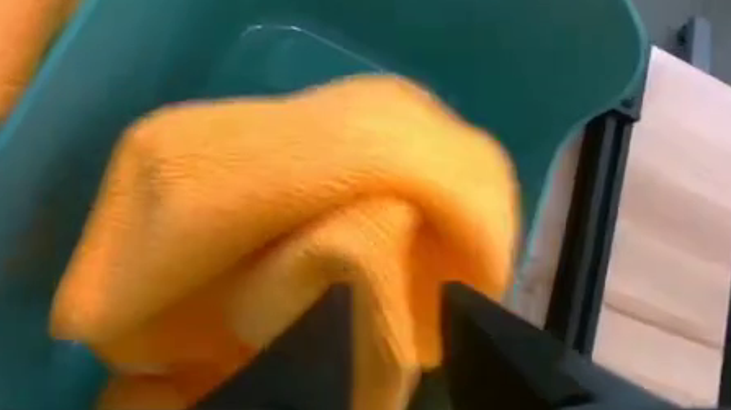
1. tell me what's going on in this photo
a crumpled orange cloth lies in a teal plastic container, with blurry dark gripper fingers at the bottom and a black rail beside pale material on the right.
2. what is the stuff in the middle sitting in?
a teal plastic bin or tub
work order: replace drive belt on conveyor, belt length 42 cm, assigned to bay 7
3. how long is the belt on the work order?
42 cm
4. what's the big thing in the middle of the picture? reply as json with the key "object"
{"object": "orange cloth"}
5. how far away is the orange towel located at (396, 252) from the camera in this shot
Give it in millimeters. Answer in JSON.
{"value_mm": 123}
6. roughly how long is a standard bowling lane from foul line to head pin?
about 60 feet (18 m)
